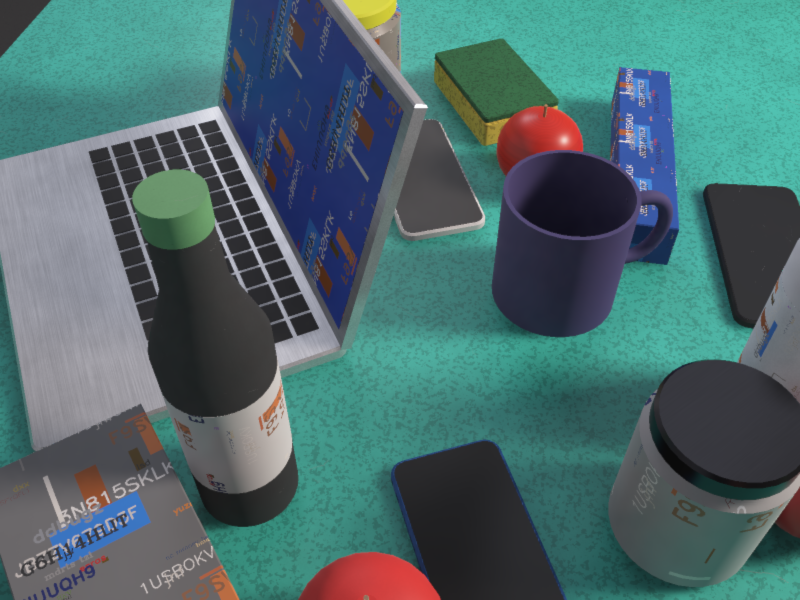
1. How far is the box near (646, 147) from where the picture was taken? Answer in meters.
~0.661 metres
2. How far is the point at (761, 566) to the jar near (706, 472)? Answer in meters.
~0.127 metres
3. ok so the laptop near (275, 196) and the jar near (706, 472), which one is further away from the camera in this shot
the laptop
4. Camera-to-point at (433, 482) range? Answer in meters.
~0.495 metres
